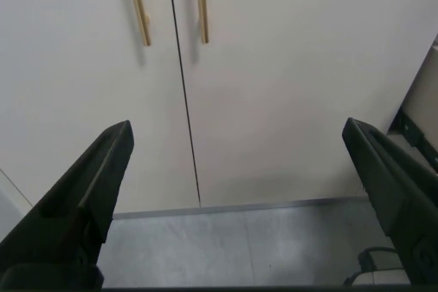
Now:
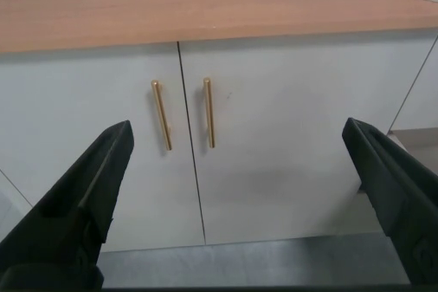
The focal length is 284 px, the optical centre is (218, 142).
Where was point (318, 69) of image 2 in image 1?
out of view
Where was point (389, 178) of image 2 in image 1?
on the gripper
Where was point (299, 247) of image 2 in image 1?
[310, 214]
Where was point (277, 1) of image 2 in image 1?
out of view
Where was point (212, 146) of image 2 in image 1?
[205, 43]
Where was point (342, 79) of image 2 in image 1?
out of view
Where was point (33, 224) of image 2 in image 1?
on the gripper
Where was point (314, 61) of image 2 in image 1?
out of view
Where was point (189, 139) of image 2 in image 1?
[173, 33]
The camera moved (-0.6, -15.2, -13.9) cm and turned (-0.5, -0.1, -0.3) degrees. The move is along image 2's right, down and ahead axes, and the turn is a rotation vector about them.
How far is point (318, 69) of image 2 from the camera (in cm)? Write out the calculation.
In image 1: out of view, so can't triangulate
Depth ≈ 45.3 cm
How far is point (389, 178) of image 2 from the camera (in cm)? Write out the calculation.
In image 1: it moves with the camera, so can't triangulate
Depth ≈ 9.2 cm
